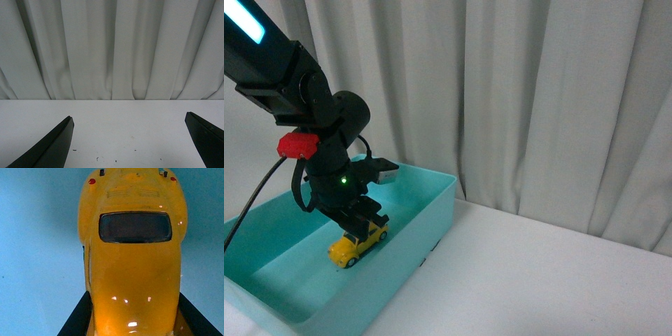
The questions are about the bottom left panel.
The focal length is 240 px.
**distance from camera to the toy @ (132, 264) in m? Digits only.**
0.084

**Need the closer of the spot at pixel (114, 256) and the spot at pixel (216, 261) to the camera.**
spot at pixel (114, 256)

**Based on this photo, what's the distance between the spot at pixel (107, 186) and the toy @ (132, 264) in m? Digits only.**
0.034

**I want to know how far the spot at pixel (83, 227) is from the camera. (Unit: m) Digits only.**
0.100

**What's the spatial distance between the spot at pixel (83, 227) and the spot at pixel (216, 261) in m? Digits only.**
0.078

